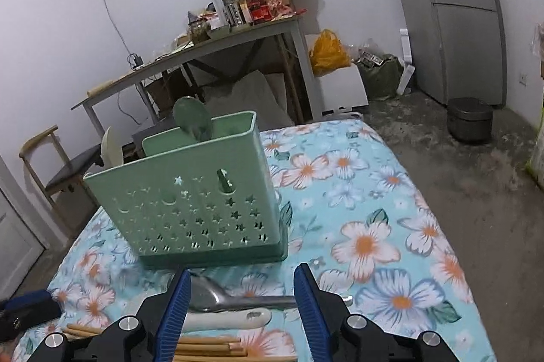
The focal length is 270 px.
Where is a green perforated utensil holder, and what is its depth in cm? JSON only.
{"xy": [191, 204], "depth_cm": 24.0}
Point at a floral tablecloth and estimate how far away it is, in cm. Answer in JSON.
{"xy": [372, 247], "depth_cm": 22.7}
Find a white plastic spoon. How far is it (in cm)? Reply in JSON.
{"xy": [234, 317], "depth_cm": 22.8}
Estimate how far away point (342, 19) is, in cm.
156.6
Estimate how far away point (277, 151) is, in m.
0.398
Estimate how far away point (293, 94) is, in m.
1.516
